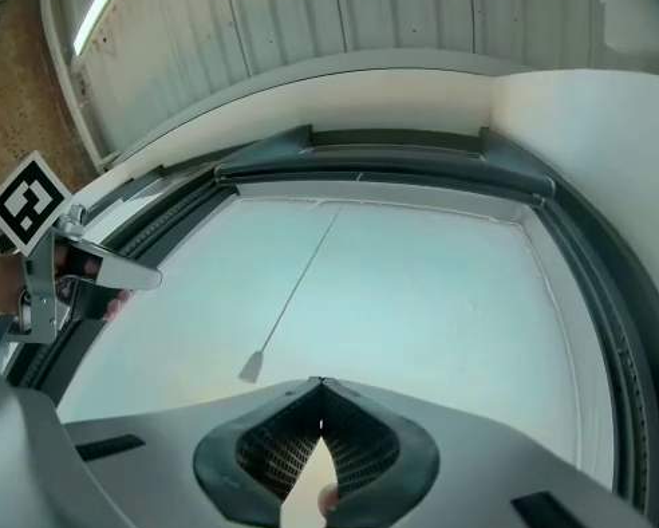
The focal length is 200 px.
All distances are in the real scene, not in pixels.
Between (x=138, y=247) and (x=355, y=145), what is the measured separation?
103.8 cm

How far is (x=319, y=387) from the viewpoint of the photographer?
0.093m

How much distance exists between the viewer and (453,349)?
197 millimetres

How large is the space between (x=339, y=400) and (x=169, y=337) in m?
0.298

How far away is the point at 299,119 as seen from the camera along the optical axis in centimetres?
103.3

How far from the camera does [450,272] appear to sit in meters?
0.282

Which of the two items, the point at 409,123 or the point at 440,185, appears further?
the point at 409,123

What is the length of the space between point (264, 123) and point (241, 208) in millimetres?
926

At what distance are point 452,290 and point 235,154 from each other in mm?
739

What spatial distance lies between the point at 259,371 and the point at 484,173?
49.2 cm

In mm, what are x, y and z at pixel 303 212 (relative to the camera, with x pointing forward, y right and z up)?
(467, -61, 122)

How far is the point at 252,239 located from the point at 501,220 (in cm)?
54.4

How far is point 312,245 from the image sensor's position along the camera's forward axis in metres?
0.365

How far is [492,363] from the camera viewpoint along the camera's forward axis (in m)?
0.175

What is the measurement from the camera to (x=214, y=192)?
1.699ft

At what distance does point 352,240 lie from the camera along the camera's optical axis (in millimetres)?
364

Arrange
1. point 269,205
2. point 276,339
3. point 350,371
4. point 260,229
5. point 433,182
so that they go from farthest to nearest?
1. point 269,205
2. point 260,229
3. point 433,182
4. point 276,339
5. point 350,371

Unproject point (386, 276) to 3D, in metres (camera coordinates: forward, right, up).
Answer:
(0.291, 0.084, -0.018)

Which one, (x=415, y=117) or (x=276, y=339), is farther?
(x=415, y=117)

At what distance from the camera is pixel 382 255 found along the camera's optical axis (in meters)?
0.327

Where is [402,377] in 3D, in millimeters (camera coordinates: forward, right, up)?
(184, 77, -116)

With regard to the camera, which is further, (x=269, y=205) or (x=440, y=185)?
(x=269, y=205)

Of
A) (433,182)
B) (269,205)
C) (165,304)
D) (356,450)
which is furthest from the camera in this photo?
(269,205)
